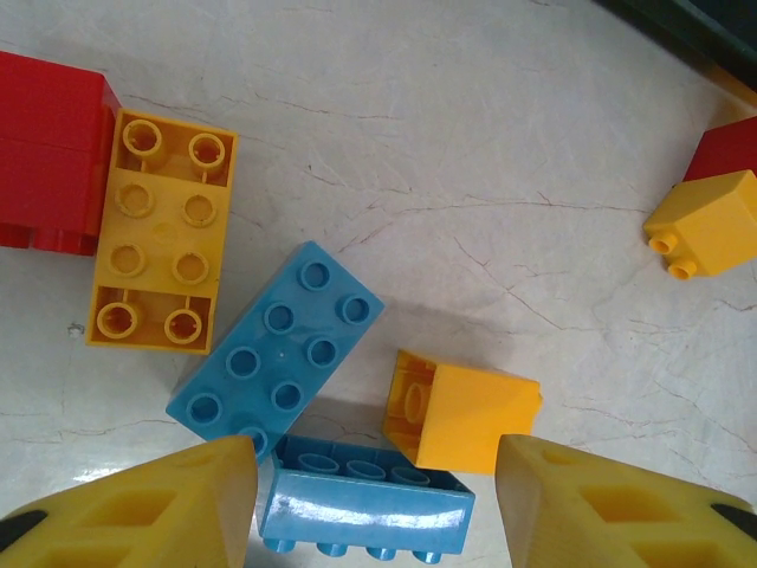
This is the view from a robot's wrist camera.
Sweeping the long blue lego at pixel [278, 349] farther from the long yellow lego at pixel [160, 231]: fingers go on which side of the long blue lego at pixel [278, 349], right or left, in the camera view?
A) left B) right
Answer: A)
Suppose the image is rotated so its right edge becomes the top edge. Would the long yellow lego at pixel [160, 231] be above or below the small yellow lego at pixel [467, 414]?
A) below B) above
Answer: A)
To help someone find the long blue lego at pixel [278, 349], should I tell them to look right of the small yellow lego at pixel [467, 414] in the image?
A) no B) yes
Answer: A)
